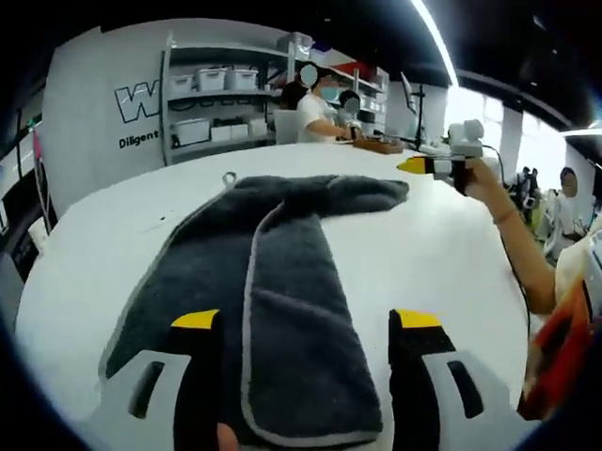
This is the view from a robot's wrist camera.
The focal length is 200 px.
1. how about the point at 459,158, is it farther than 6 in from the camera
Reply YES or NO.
YES.
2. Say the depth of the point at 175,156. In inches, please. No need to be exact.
About 76 in.
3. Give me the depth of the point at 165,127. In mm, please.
Around 1354 mm.
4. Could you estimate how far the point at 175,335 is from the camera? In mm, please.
I'd estimate 74 mm.
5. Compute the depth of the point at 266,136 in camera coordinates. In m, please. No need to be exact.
Its depth is about 2.31 m.
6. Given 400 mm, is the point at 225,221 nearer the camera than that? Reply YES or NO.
YES.
